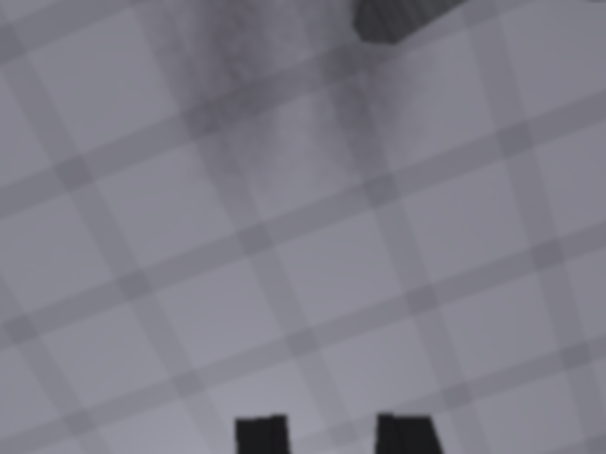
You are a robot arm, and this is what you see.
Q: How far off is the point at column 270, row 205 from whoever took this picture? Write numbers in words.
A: One hundred eight millimetres
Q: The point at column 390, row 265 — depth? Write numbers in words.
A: One hundred thirteen millimetres
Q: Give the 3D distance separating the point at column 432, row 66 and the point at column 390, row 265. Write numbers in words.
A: Twenty-six millimetres
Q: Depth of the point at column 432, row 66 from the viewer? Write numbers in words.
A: One hundred two millimetres
